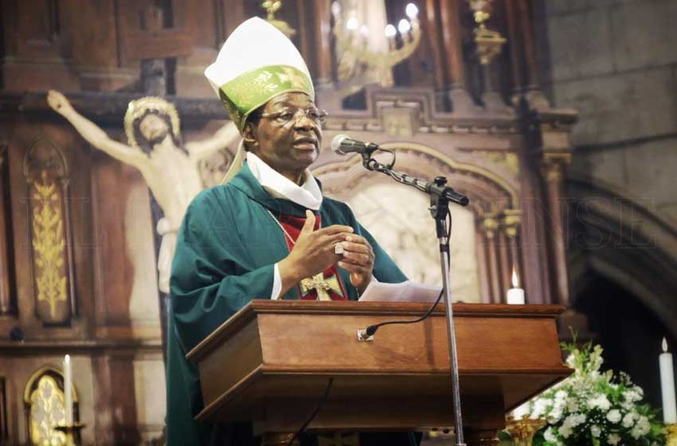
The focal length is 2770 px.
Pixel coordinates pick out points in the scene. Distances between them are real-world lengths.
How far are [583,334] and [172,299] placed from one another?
838 centimetres

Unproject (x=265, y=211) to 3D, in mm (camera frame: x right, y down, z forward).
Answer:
(-220, -33, 8320)

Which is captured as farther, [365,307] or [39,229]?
[39,229]

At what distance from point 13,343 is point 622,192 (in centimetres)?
503

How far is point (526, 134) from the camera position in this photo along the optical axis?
16203mm

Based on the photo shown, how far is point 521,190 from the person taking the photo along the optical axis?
16047 mm

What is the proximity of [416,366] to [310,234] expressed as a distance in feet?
2.21

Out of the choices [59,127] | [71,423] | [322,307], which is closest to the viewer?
[322,307]

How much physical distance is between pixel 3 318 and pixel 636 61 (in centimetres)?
539

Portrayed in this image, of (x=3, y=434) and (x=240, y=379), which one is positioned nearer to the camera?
(x=240, y=379)

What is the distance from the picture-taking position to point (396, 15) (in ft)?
54.6

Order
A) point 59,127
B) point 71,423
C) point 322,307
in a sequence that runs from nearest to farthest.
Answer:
point 322,307 → point 71,423 → point 59,127

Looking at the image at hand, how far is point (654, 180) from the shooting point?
56.3 feet

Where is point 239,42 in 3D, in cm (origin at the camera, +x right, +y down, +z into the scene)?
(-31, -57, 880)

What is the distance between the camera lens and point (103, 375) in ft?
45.5

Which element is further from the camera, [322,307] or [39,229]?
[39,229]

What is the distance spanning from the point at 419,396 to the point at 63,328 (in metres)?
6.86

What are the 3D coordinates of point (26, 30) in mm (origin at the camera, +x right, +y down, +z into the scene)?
(-1638, -1012, 14570)

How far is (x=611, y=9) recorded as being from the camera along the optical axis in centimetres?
1769

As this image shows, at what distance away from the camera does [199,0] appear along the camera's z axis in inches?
599

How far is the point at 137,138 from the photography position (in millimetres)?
14336

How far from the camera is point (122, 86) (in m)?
14.6

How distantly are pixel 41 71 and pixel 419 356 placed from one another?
8030mm
